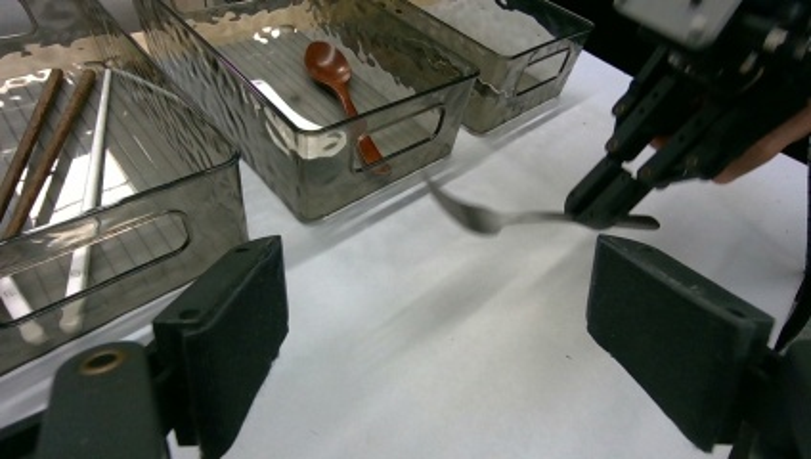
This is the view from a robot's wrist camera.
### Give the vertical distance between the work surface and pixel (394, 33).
Its height is 0.06 meters.

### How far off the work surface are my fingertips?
The drop is 0.13 meters.

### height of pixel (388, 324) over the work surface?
Its height is 0.00 meters.

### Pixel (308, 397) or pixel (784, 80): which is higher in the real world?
Pixel (784, 80) is higher.

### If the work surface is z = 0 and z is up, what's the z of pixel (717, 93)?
Its height is 0.14 meters.

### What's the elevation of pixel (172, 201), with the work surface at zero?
Its height is 0.07 meters.

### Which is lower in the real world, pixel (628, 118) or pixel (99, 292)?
It's pixel (99, 292).

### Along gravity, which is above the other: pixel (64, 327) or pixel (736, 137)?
It's pixel (736, 137).

